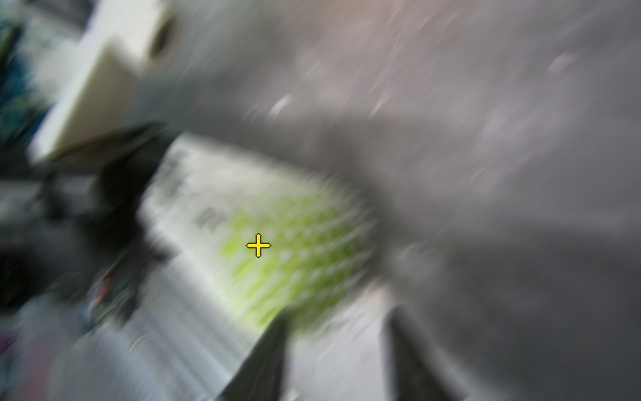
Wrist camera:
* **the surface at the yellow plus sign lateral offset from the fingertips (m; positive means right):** -0.031
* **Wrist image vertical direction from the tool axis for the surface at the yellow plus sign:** up
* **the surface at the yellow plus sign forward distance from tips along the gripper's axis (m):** 0.012
